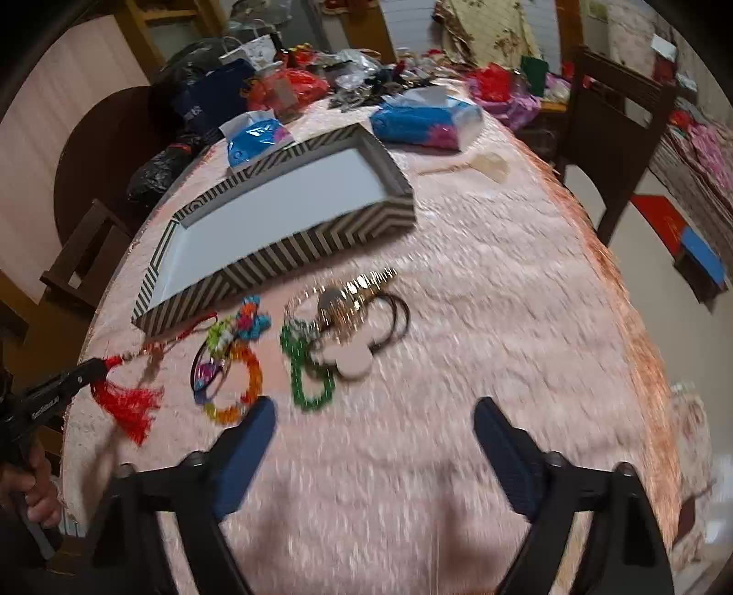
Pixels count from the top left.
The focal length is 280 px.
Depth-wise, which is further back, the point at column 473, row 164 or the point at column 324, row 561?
The point at column 473, row 164 is deeper.
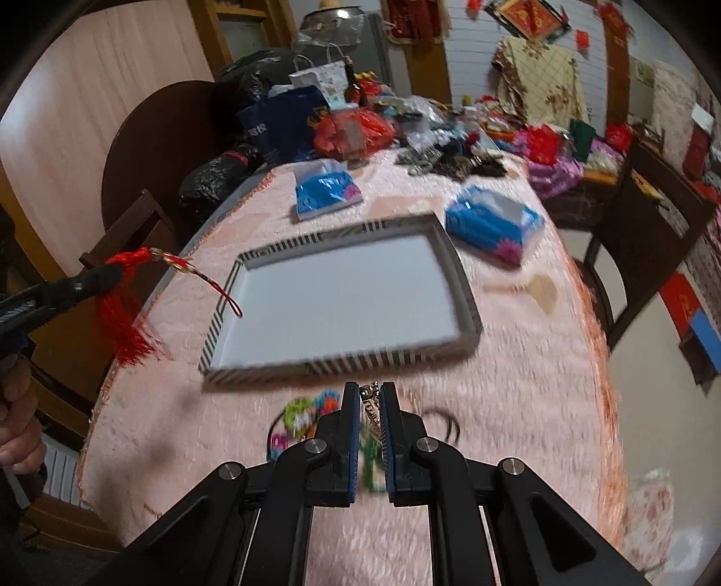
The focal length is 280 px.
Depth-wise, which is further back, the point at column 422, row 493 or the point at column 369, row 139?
The point at column 369, row 139 is deeper.
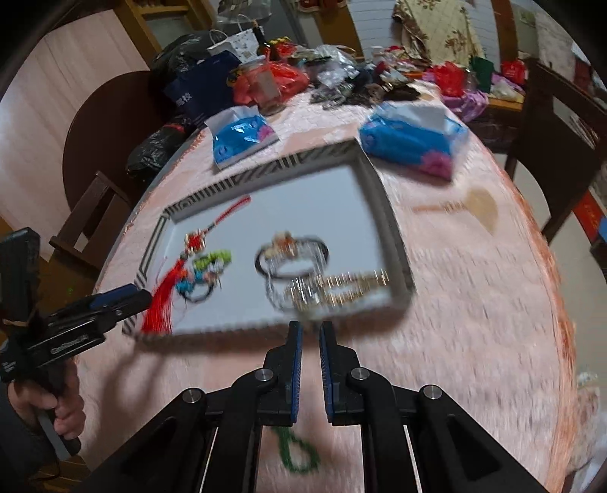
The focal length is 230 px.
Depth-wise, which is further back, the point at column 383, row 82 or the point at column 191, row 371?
The point at column 383, row 82 is deeper.
